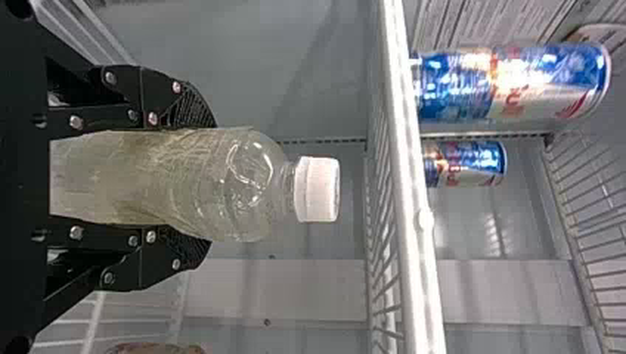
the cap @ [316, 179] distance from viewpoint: 0.140 meters
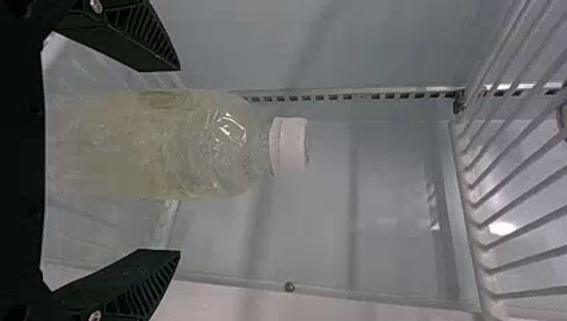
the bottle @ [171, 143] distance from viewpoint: 0.136 meters
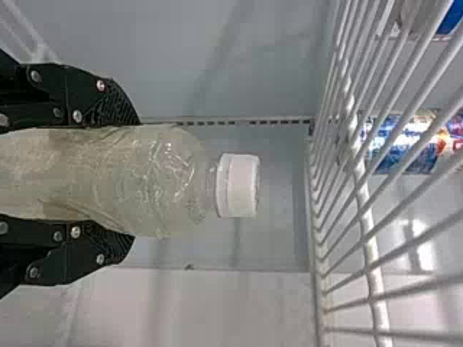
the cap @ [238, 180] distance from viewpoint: 0.140 meters
